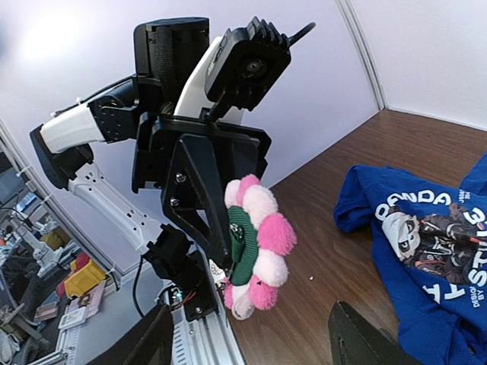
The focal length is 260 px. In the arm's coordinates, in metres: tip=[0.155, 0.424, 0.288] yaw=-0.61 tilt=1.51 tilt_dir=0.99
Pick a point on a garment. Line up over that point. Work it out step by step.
Garment: at (428, 224)
Where the gripper would land: below the image
Gap right in the image ≈ 0.181 m
Gap up in the image ≈ 0.190 m
Image right, in the arm's axes = (cos(yaw), sin(yaw)) = (cos(-0.61), sin(-0.61)) = (0.820, -0.573)
Image up, in the arm's axes = (-sin(yaw), cos(yaw)) = (0.573, 0.820)
Move = gap right × image right + gap up × image up = 0.181 × (0.820, -0.573) + 0.190 × (0.573, 0.820) = (0.257, 0.052) m
New position = tip + move = (0.155, 0.424) + (0.257, 0.052) = (0.412, 0.476) m
Length of the move = √(0.257² + 0.052²) = 0.262 m
Lined up already (within 0.02 m)? 0.262 ≥ 0.02, so no
